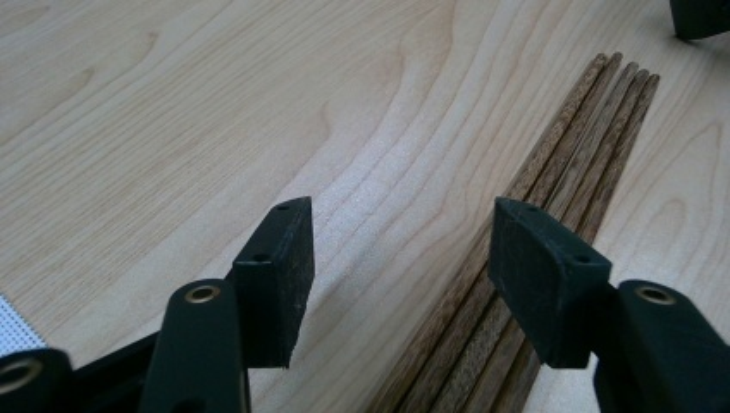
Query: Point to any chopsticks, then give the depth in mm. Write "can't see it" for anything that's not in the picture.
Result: (587,129), 149 millimetres
